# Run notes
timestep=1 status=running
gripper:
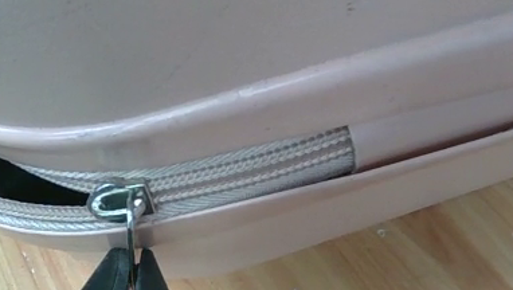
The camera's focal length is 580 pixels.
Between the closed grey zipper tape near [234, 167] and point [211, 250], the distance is 34 mm.
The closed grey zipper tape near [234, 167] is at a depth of 128 mm.
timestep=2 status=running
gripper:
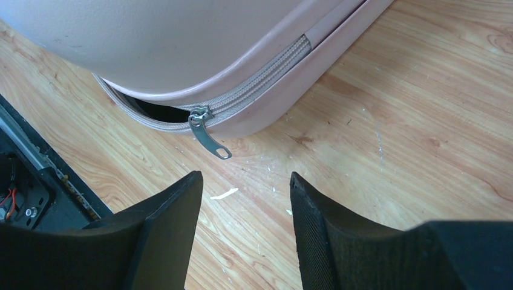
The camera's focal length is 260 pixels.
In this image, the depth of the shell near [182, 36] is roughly 109 mm.
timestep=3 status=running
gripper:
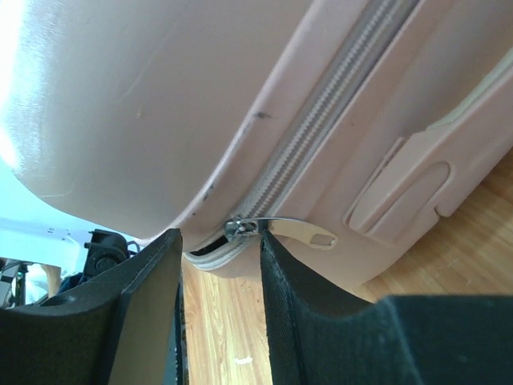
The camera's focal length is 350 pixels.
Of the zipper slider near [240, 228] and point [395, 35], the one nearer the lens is point [395, 35].
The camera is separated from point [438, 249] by 206 mm.
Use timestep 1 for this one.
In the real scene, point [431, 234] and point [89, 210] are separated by 145 mm, point to point.
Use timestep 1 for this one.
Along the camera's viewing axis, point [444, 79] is 125 mm out.
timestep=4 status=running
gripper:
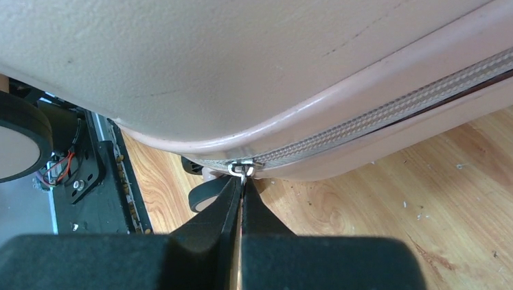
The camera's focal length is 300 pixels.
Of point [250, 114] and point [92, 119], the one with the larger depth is point [92, 119].
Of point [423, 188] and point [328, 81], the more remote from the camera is point [423, 188].
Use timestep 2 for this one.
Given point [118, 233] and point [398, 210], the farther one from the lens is point [398, 210].
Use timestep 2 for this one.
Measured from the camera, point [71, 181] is 364 mm away.
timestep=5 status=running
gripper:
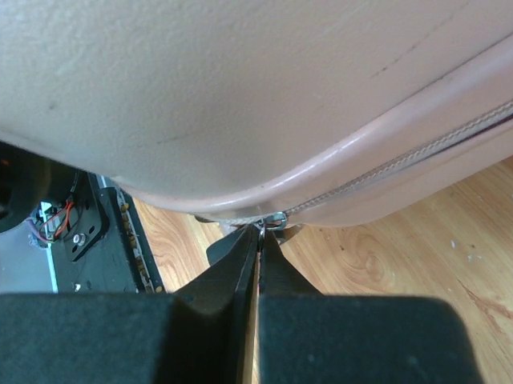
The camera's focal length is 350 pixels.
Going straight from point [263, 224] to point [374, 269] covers 110 mm.
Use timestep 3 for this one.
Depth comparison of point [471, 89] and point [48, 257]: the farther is point [48, 257].
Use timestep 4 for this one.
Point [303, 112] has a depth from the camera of 103 mm.
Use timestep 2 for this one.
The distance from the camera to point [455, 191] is 210 mm.
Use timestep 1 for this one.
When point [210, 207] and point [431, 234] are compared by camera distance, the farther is point [431, 234].
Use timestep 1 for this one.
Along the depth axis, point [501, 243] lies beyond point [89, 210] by 96 mm.
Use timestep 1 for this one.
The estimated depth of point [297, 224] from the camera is 152 mm.
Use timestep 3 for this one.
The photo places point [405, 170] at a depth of 136 mm.
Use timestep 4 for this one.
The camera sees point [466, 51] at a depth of 84 mm.
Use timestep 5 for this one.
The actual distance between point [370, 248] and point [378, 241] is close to 6 mm.
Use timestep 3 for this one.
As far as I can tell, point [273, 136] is 127 mm from the camera.
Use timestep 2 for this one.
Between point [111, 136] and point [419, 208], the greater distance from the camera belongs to point [111, 136].
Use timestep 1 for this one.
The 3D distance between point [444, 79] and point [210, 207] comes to 54 mm.
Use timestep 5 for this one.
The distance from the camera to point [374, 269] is 209 mm.
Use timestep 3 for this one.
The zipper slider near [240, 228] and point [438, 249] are 129 mm apart.
